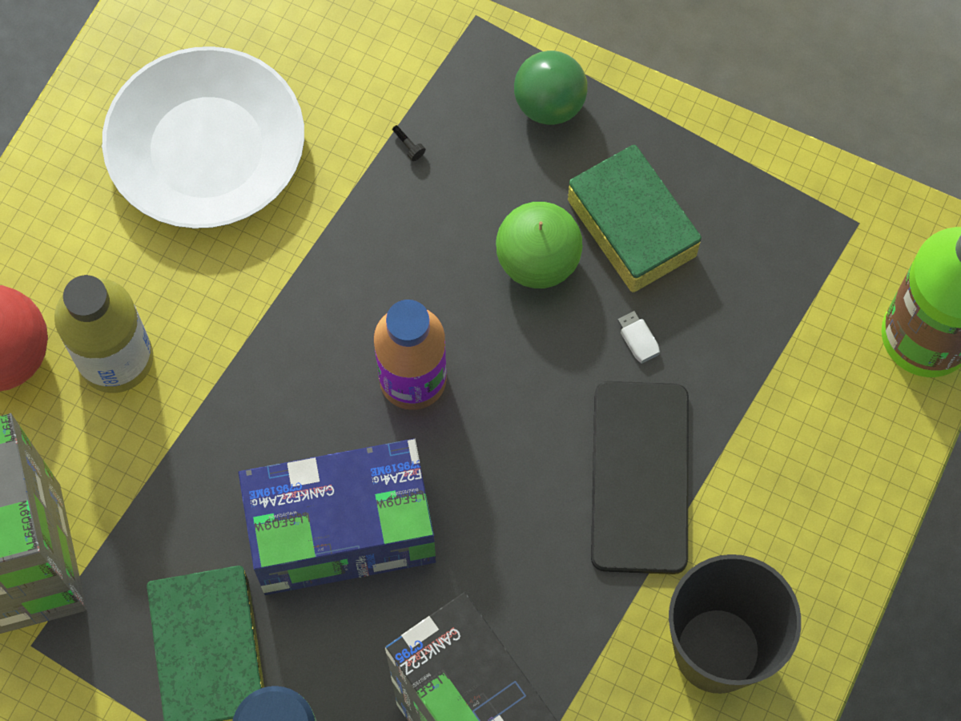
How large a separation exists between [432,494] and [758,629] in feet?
0.831

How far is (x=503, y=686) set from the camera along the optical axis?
3.888ft

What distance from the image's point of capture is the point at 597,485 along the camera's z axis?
1423 millimetres

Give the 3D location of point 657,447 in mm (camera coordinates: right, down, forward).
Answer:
(130, 63, 1433)

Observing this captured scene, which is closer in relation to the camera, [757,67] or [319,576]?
[319,576]

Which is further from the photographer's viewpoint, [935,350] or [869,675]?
[869,675]

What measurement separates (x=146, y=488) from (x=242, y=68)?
0.341 meters

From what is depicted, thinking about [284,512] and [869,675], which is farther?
[869,675]

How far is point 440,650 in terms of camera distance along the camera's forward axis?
1.193 metres

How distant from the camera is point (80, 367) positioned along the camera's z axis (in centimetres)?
141.9

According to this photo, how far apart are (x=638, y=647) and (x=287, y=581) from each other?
252 millimetres

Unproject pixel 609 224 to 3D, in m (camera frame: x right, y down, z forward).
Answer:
(0.097, -0.101, 1.467)

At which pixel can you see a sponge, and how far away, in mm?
[204,643], 1356 mm

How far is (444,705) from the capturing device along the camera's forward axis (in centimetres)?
118.1

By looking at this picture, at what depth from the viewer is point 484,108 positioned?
1539 mm

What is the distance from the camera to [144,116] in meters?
1.525

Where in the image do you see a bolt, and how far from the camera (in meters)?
(413, 148), 1.511 meters

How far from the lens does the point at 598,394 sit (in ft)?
4.749

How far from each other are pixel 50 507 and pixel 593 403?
1.313 ft
